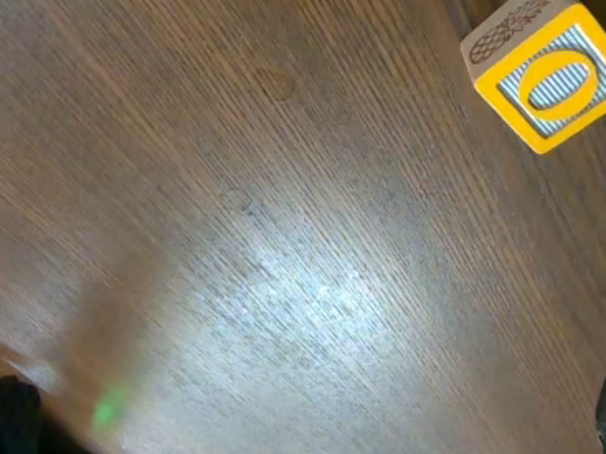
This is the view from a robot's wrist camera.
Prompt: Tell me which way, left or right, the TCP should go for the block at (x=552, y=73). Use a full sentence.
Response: To line up with the block at (x=552, y=73), the gripper must shift right.

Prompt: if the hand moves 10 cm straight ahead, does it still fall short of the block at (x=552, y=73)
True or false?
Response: false

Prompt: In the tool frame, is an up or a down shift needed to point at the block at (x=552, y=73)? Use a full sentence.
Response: In the gripper's own frame, the vertical direction toward the block at (x=552, y=73) is up.

